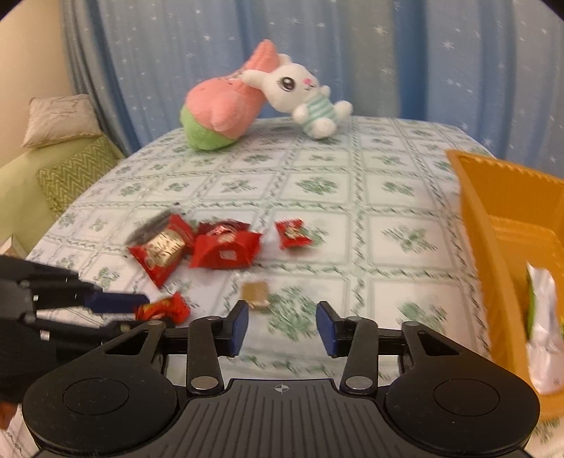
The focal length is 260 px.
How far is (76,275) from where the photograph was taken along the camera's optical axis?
16.4 centimetres

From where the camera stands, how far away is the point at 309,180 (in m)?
0.324

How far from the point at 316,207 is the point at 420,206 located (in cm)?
11.8

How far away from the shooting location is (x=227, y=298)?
204 mm

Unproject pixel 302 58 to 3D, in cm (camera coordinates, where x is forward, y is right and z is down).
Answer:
(59.9, 5.8, -51.3)

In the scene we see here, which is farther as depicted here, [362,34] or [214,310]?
[362,34]

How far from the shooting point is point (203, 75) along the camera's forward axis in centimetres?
74.6

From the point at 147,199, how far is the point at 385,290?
0.332 meters

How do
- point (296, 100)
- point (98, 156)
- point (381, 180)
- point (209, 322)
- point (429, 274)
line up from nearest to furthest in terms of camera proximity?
point (209, 322), point (429, 274), point (381, 180), point (296, 100), point (98, 156)

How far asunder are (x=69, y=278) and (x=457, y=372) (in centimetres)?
23.0

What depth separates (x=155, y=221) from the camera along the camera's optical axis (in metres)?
0.254

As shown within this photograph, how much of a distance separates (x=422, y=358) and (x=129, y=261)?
0.277 m

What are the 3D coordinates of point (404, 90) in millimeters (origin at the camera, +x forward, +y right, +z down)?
(551, 322, -400)

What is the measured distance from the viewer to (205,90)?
1.293ft

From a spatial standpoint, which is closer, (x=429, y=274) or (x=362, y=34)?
(x=429, y=274)

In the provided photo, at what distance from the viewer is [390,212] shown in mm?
260

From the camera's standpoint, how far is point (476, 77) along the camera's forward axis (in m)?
0.416

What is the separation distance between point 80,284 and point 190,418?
16.7cm

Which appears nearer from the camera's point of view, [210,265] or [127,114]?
[210,265]

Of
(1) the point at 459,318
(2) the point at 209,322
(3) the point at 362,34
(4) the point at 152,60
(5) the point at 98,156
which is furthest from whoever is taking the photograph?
(5) the point at 98,156

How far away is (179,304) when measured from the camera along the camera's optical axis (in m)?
0.188

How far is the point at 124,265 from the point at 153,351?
222 mm

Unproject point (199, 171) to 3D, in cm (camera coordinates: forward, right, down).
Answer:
(39.1, -12.8, -11.3)
